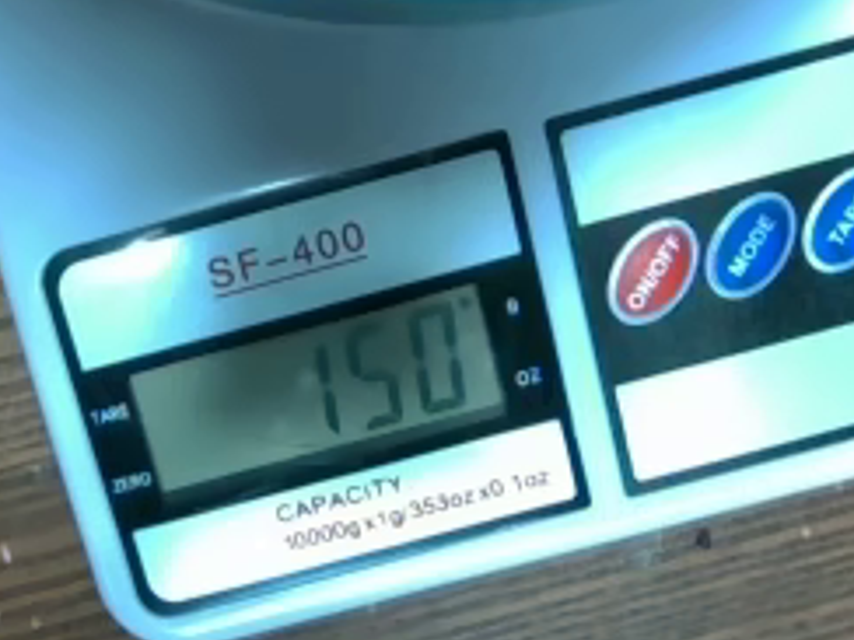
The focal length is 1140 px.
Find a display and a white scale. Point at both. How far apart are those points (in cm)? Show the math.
Display: pixel (379, 375), depth: about 16.4 cm
White scale: pixel (498, 288), depth: about 16.2 cm
Offset across the image: about 2.1 cm
Depth offset = 16.4 - 16.2 = 0.2 cm
Distance = sqrt(offset across the image^2 + depth offset^2) = sqrt(2.1^2 + 0.2^2) = 2.1 cm
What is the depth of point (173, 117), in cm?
15.9
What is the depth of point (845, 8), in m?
0.156
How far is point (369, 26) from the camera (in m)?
0.157
